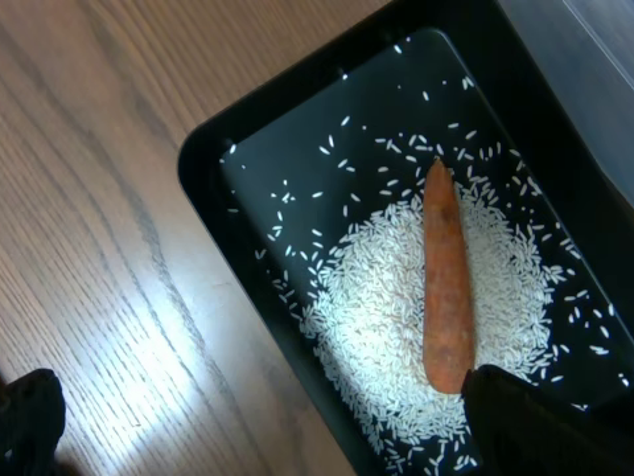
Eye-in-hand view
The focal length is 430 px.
1. Tell me the gap between the fingertips and the black tray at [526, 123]. I need it in cm. Roughly is fine.
23
2. Fingertips: closer than 30 centimeters to the carrot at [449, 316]? Return a boolean.
True
